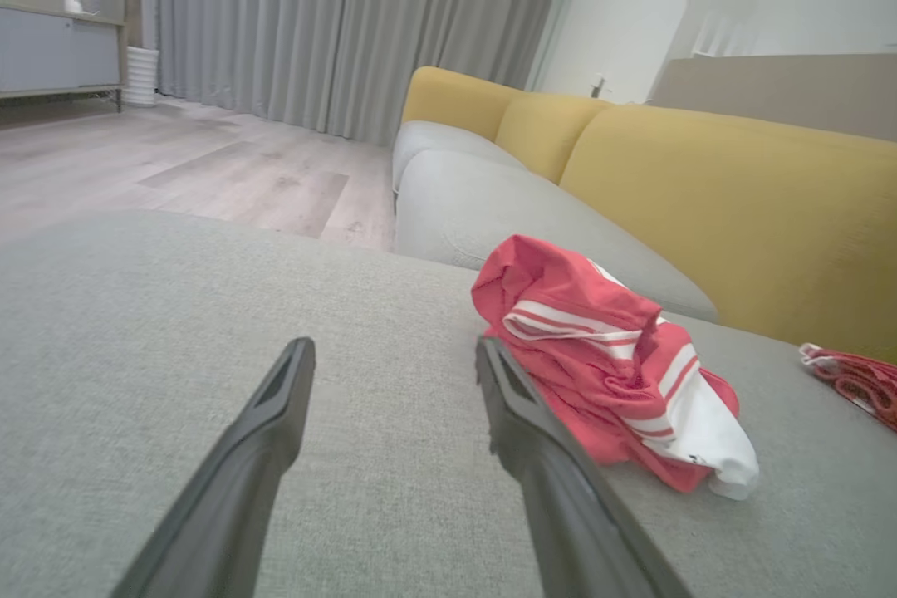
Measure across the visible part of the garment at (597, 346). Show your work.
Actual span ≈ 21.1 cm
Opposite edges: (505, 240), (728, 497)
Apparent span = √((728 - 505)² + (497 - 240)²) = 340 px
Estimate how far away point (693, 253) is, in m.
0.876
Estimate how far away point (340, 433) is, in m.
0.224
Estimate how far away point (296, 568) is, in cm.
16.8
